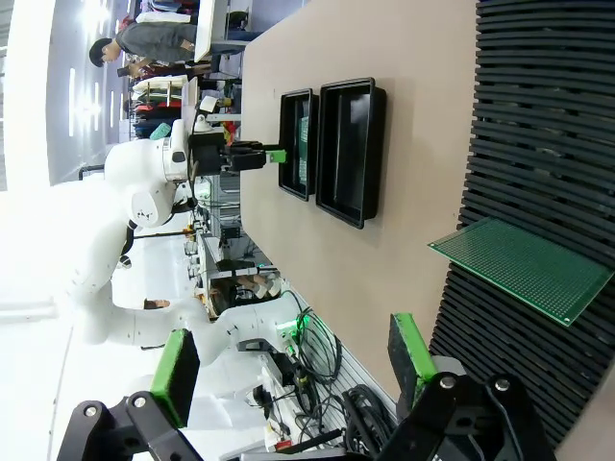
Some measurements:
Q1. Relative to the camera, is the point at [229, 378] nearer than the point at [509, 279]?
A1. no

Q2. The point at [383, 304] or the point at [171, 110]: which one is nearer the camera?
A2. the point at [383, 304]

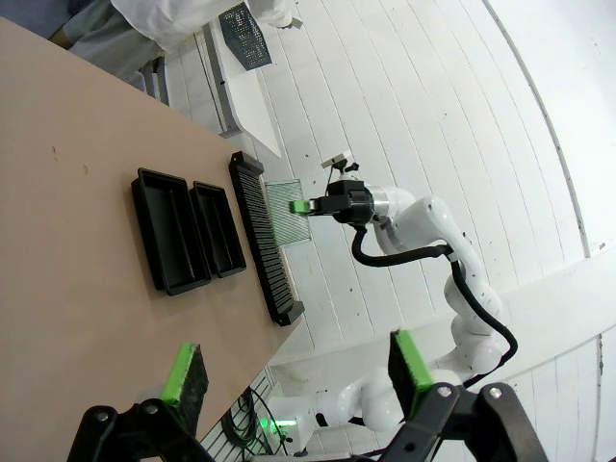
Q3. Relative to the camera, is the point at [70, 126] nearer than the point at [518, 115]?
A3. yes

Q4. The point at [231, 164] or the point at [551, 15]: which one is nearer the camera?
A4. the point at [231, 164]

